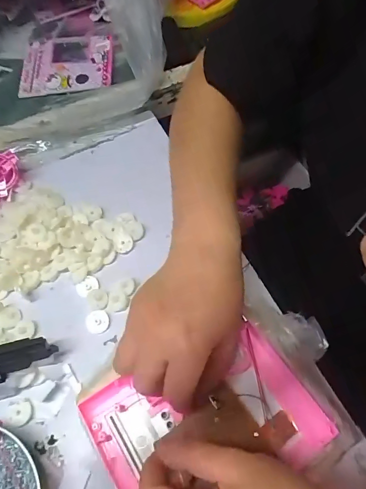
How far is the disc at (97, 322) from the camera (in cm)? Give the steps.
Opposite edges: (85, 322), (110, 322)
Physical span ≈ 2.6 cm
Span in the image = 110 − 85 = 25 px
Focal length ≈ 350 px
Distance = focal length × physical span / span in the image = 350 × 2.6 / 25 = 36.4 cm
